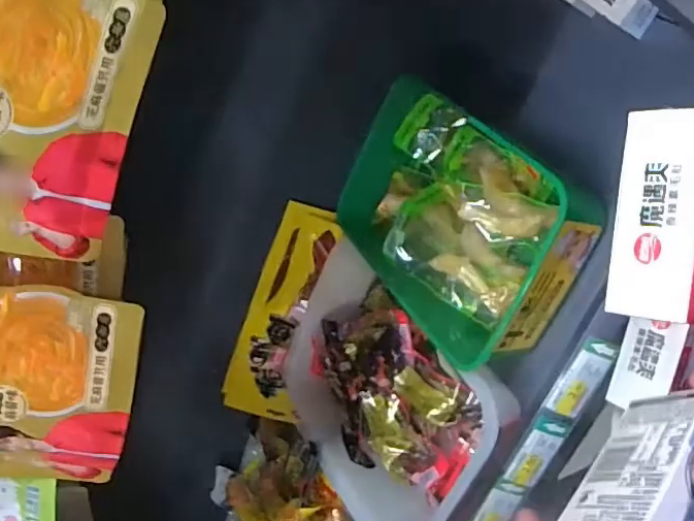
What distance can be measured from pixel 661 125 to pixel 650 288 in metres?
0.106

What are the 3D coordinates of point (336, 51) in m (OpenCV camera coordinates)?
(-0.017, -0.228, 0.676)

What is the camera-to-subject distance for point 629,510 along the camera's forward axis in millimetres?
257

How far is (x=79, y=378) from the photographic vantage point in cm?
42.7

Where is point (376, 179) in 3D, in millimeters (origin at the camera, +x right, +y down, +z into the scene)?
(35, -96, 755)

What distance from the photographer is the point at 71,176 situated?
0.349 m

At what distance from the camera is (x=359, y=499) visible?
2.413 feet

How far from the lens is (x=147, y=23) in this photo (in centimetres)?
32.6

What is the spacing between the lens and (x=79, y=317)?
1.387ft

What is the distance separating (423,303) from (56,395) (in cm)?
41.9

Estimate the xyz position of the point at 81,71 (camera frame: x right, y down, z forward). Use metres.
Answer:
(-0.152, -0.096, 0.320)

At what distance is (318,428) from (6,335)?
1.665 feet

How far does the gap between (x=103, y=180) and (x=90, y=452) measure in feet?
0.774

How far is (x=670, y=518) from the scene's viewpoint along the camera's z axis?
250 millimetres

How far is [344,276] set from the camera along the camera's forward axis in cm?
82.1

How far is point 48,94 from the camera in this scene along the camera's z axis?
317 mm
